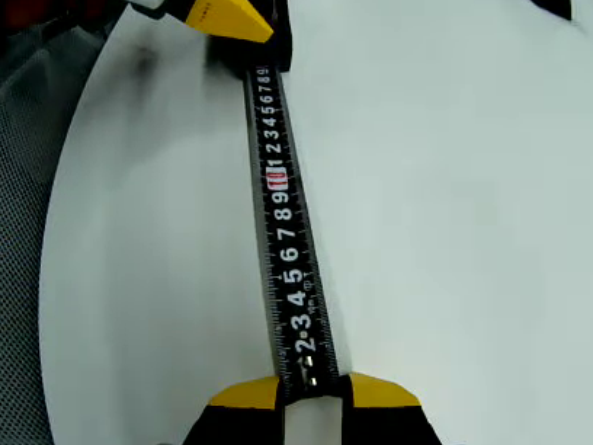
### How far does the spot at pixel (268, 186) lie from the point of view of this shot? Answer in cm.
14.4 cm

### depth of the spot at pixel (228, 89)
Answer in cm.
18.9 cm

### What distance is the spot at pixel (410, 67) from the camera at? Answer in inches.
7.1 in

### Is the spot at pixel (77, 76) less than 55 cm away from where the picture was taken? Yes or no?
yes

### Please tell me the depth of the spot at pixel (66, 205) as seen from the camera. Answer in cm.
17.5 cm

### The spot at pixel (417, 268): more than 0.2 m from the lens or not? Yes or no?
no

